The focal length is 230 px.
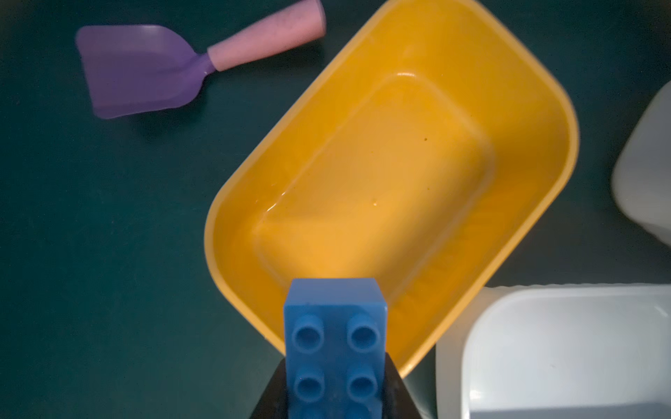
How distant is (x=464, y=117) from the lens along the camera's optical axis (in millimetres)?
216

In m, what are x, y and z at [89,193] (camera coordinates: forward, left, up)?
(0.212, 0.219, 0.030)

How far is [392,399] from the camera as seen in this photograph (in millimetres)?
66

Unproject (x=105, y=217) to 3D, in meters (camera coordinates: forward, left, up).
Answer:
(0.212, 0.206, 0.010)

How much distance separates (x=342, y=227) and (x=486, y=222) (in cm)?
11.7

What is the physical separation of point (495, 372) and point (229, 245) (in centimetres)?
26.0

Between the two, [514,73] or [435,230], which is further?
[435,230]

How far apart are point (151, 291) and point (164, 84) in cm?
17.2

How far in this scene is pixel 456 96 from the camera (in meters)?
0.209

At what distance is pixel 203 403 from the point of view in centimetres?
21.2

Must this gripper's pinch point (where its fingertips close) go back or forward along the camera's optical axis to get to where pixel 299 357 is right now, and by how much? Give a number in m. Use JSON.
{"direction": "back", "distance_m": 0.023}

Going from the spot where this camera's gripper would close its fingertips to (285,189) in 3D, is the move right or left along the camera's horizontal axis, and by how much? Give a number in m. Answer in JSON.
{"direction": "left", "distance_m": 0.041}

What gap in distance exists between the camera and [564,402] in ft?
0.726

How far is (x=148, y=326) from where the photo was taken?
8.35 inches

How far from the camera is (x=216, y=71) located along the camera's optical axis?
215 mm

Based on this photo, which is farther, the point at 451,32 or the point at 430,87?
the point at 430,87

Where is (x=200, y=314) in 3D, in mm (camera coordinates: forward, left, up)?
(213, 120, -73)

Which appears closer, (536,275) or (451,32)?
(451,32)

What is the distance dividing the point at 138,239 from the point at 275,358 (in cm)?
16.0

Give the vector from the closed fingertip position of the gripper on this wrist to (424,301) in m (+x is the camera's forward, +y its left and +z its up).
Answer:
(0.085, -0.072, -0.002)

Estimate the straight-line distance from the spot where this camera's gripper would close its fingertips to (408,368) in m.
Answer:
0.081

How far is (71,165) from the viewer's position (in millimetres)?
212

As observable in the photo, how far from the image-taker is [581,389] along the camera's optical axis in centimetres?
22.2

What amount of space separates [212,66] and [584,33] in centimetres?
35.4

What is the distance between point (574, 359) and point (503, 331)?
0.075m
